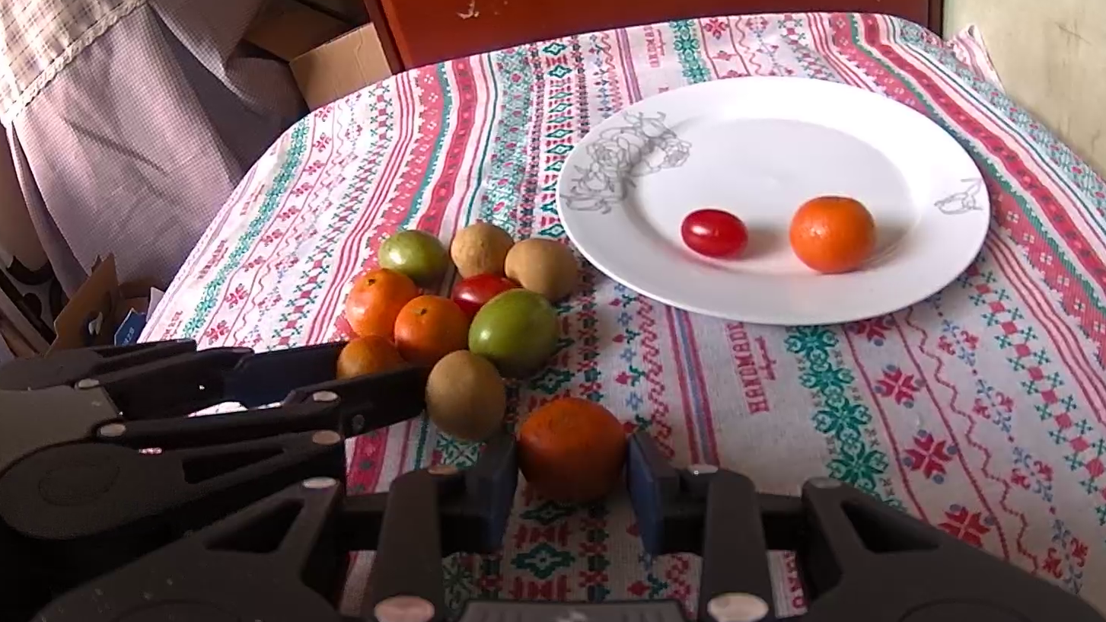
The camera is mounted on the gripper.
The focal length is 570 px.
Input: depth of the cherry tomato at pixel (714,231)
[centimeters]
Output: Around 21.3 centimeters.
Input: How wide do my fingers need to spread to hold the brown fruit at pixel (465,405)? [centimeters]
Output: I'd estimate 2.6 centimeters.
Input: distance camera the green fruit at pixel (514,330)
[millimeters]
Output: Maybe 196 millimeters.
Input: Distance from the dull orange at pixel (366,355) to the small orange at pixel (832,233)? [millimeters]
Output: The distance is about 173 millimeters.
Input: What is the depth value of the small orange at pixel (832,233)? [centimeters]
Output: Close to 18.8 centimeters.
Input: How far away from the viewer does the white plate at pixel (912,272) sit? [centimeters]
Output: Close to 18.2 centimeters.
